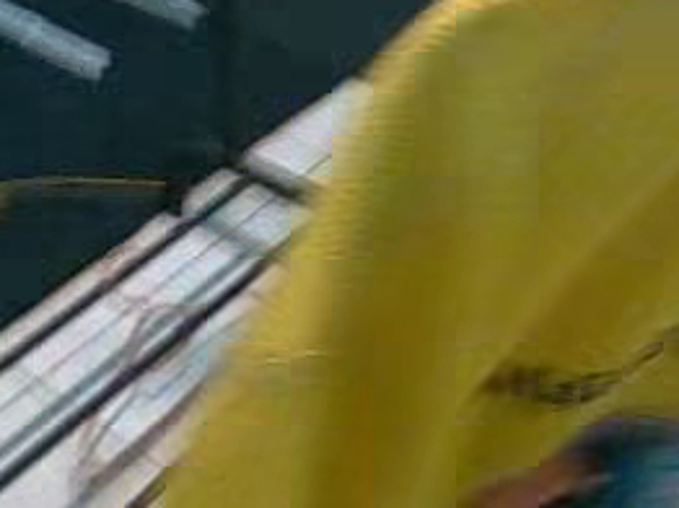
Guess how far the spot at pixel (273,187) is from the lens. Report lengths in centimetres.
Roughly 121.3 cm
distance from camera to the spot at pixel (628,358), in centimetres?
Roughly 22.6 cm
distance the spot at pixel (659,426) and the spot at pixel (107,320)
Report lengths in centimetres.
Roughly 99.2 cm
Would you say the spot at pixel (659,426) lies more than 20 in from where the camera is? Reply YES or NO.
NO
